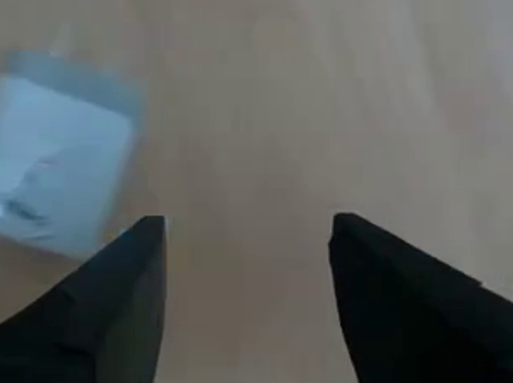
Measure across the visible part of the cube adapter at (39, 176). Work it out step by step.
True span: about 4.9 cm
Endpoints: (17, 240), (81, 63)
Span in pixels = sqrt((81 - 17)^2 + (240 - 63)^2) = 188 px
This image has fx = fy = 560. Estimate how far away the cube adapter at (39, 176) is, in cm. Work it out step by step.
Distance from the camera = focal length * true span / span in pixels = 560 * 4.9 / 188 = 14.6 cm
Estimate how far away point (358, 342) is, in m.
0.090
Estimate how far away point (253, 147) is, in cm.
15.8
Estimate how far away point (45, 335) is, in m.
0.060
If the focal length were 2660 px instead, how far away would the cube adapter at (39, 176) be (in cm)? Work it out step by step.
Distance from the camera = focal length * true span / span in pixels = 2660 * 4.9 / 188 = 69.3 cm
